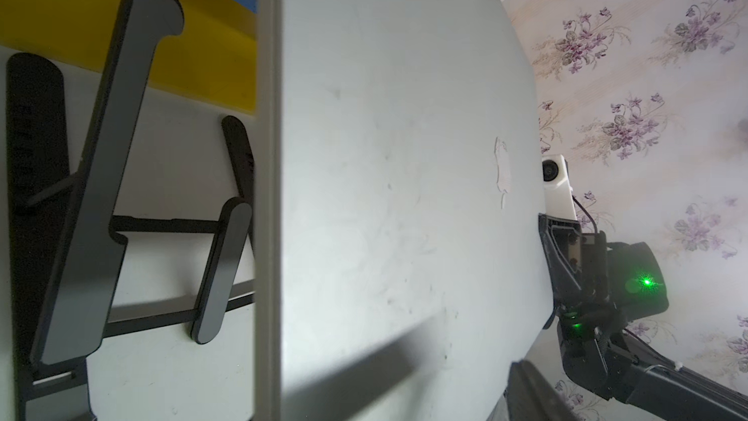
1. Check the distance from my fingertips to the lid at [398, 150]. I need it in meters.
0.060m
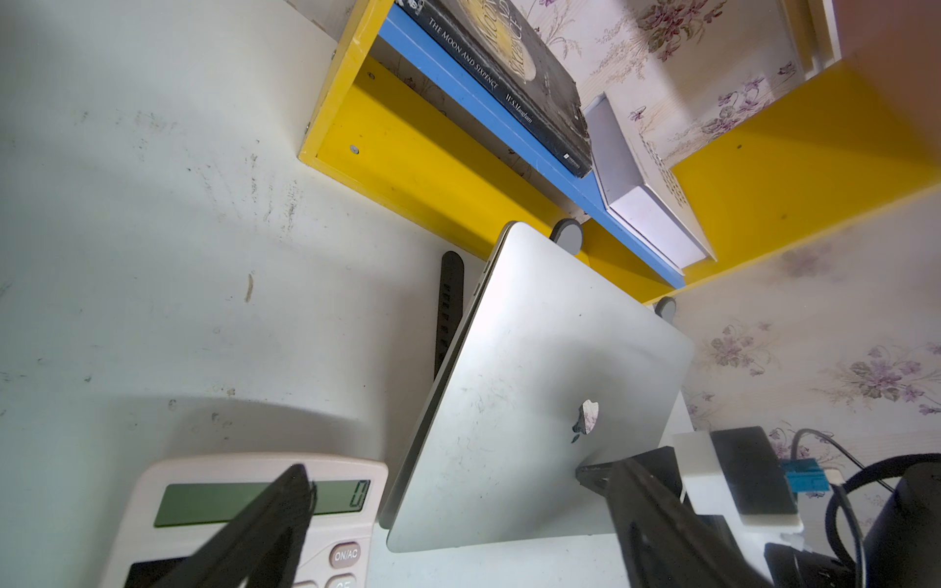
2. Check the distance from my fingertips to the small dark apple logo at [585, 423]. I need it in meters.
0.219m
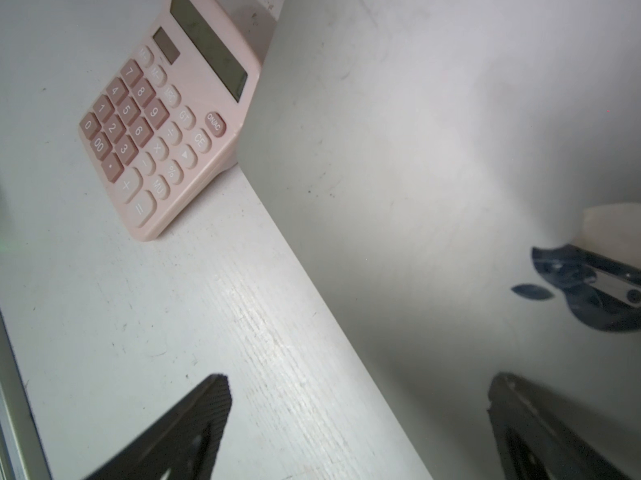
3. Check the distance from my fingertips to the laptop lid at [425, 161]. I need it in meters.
0.079m
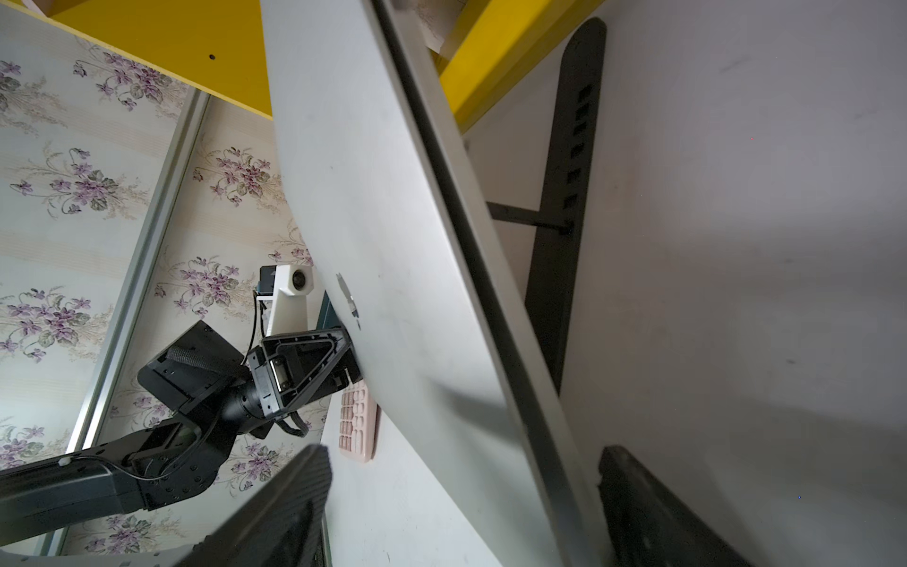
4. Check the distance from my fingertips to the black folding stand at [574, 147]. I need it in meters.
0.147m
